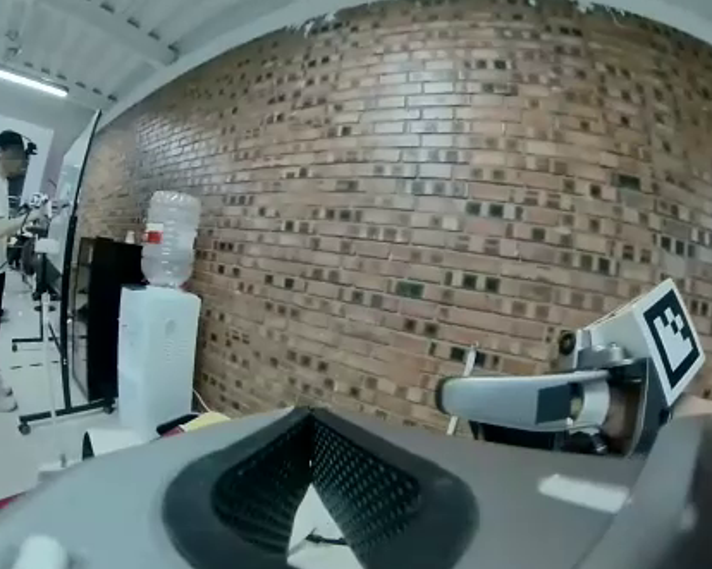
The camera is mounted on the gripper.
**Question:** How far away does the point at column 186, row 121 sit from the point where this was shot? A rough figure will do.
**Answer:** I'd say 135 cm.

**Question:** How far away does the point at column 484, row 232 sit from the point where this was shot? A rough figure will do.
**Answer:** I'd say 85 cm.

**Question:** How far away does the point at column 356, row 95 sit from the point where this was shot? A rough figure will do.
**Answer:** I'd say 98 cm.

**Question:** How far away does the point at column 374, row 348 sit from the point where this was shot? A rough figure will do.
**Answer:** I'd say 95 cm.

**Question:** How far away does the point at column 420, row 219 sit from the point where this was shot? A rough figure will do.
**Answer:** I'd say 91 cm.

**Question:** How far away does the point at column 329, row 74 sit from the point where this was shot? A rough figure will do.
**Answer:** I'd say 102 cm.

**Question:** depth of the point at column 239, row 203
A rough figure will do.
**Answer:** I'd say 117 cm.

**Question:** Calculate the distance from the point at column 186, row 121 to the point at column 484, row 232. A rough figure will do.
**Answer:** About 188 cm apart.

